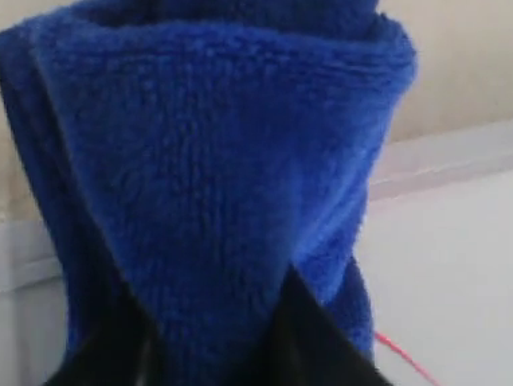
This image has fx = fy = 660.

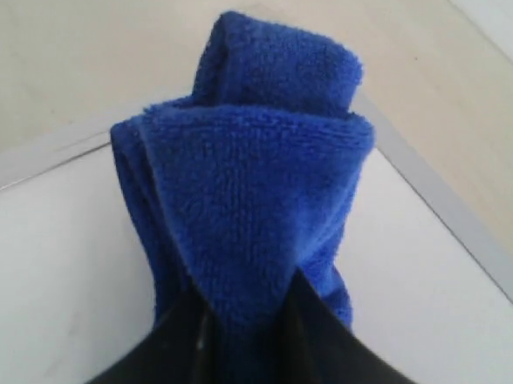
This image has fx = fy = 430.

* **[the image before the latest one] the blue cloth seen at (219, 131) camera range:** 3.3 inches.
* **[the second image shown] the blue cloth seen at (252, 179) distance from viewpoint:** 3.4 inches.
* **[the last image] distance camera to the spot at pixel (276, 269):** 3.5 inches.
